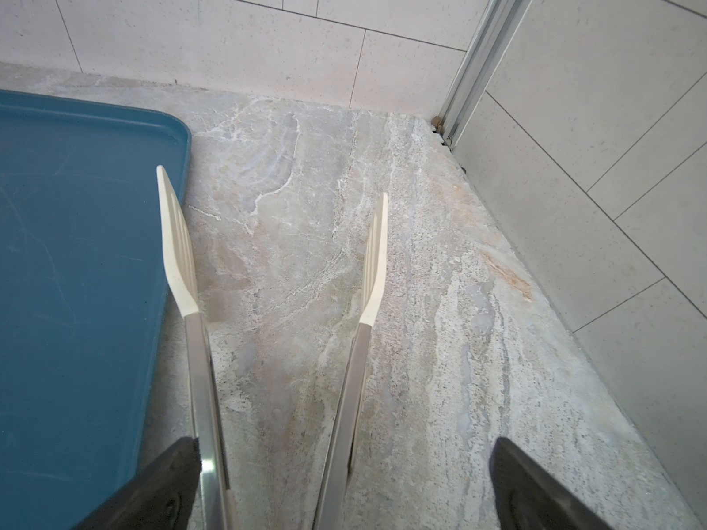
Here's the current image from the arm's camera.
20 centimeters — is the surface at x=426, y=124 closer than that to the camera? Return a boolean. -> False
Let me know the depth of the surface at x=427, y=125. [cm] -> 42.6 centimeters
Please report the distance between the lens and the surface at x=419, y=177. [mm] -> 338 millimeters
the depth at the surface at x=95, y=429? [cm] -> 12.3 centimeters
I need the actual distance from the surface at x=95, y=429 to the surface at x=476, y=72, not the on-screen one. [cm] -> 50.3 centimeters
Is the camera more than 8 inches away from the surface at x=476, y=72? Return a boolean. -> True
